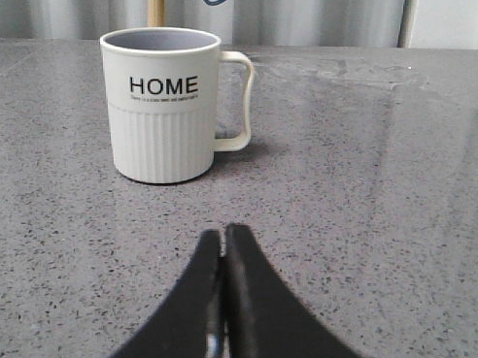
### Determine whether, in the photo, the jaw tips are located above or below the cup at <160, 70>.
below

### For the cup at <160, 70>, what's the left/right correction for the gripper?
1.5 in to the left

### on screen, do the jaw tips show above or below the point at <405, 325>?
above

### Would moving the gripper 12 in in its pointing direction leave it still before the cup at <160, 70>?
nope

